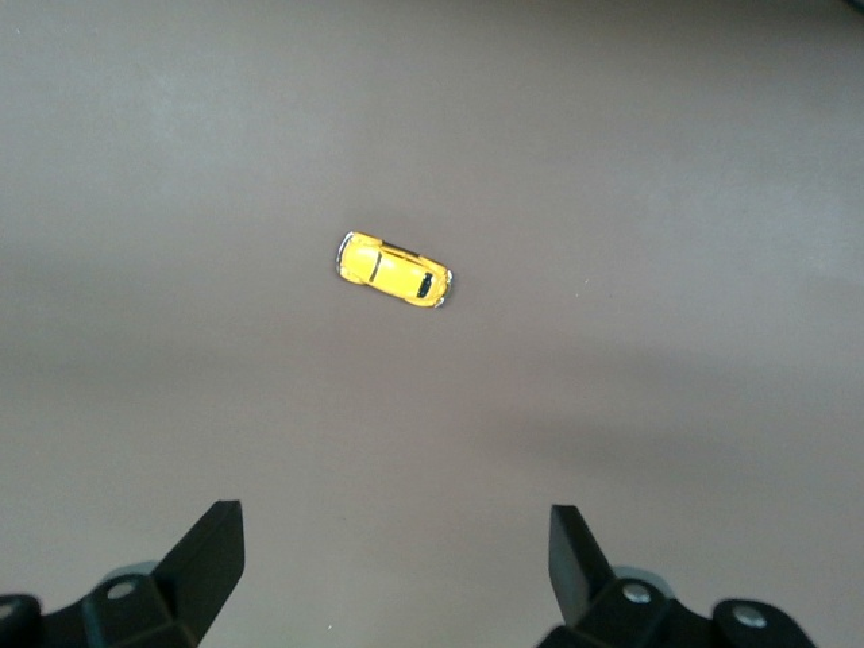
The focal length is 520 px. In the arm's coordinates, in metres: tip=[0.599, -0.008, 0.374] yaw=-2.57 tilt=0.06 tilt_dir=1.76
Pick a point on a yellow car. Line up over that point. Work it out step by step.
Yellow car: at (400, 273)
Spot straight below the gripper: (429, 321)
Error right in the picture ~ -0.026 m
Error up in the picture ~ 0.051 m
Picture right, in the arm's axes = (cos(yaw), sin(yaw)) = (cos(-2.57), sin(-2.57)) = (-0.841, -0.541)
Picture up, in the arm's axes = (-sin(yaw), cos(yaw)) = (0.541, -0.841)
Move = error right * picture right + error up * picture up = -0.026 * (-0.841, -0.541) + 0.051 * (0.541, -0.841) = (0.049, -0.029) m
Goal = tip + move = (0.599, -0.008) + (0.049, -0.029) = (0.648, -0.037) m
Distance to move = sqrt(0.049**2 + (-0.029)**2) = 0.057 m
Lined up to begin with (within 0.02 m)? 0.057 >= 0.02, so no
